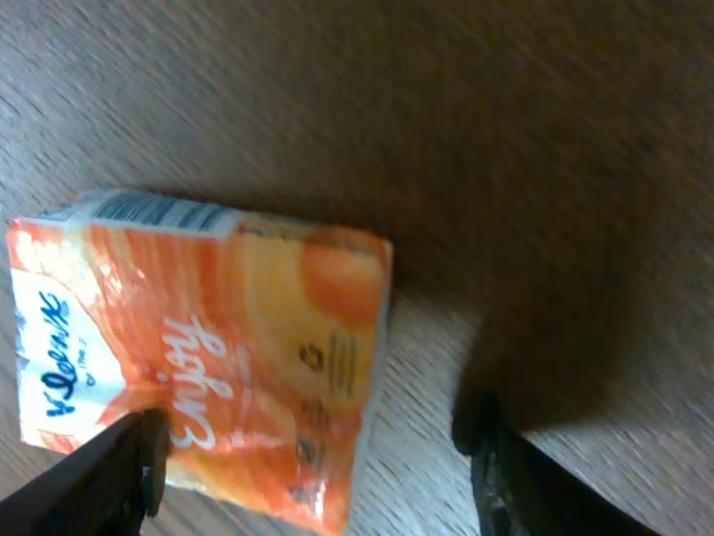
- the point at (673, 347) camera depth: 9.0 centimetres
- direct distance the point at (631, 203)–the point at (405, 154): 3.9 centimetres
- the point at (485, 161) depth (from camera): 8.8 centimetres
